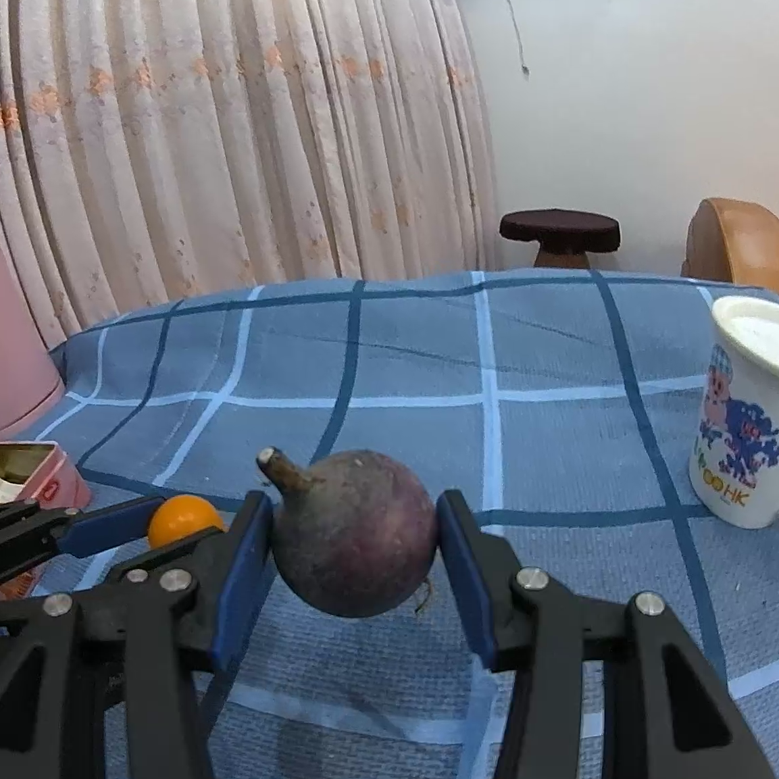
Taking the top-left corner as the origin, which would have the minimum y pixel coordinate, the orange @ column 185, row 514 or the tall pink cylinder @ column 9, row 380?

the tall pink cylinder

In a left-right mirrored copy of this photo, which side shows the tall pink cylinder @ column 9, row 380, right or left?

right

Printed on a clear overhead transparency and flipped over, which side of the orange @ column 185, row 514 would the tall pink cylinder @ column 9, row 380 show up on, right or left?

right

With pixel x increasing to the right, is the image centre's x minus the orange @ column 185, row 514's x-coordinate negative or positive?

positive

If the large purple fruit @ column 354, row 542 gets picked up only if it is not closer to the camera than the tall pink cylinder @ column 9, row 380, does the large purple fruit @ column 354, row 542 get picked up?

no

